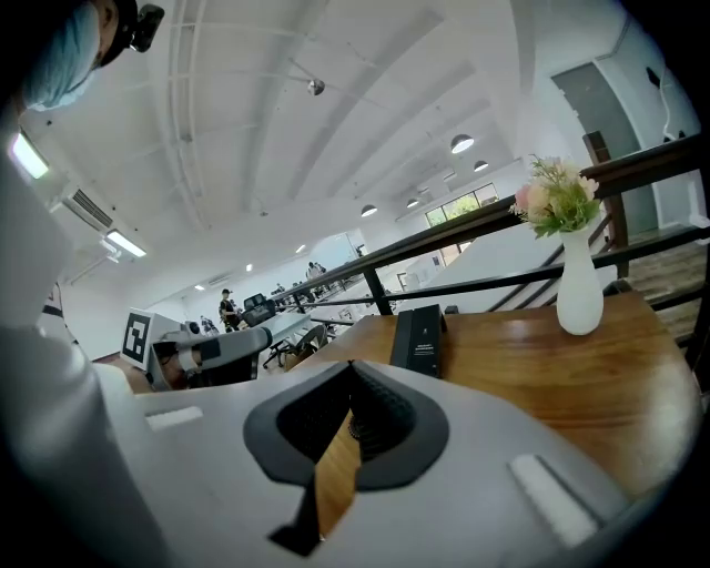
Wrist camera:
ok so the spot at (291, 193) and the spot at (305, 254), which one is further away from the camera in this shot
The spot at (305, 254)
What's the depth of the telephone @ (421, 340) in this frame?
Approx. 0.42m
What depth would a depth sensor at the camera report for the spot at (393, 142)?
Approx. 3.61m
